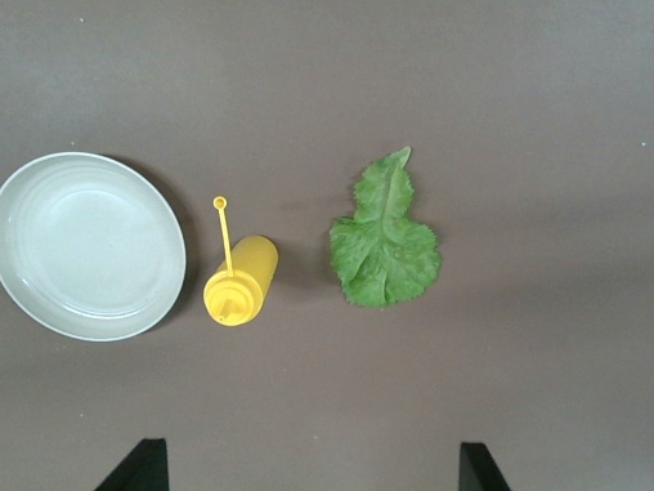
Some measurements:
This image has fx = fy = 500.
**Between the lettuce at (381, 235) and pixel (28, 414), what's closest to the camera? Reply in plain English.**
Closer: the lettuce at (381, 235)

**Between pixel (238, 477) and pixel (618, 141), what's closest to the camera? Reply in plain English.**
Closer: pixel (618, 141)

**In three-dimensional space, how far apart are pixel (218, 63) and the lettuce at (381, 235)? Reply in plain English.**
I'd say 232 mm.

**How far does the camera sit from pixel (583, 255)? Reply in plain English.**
530 mm from the camera.

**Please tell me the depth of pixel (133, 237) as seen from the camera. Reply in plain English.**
That's 536 mm.

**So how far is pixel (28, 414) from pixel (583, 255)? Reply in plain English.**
They're about 666 mm apart.

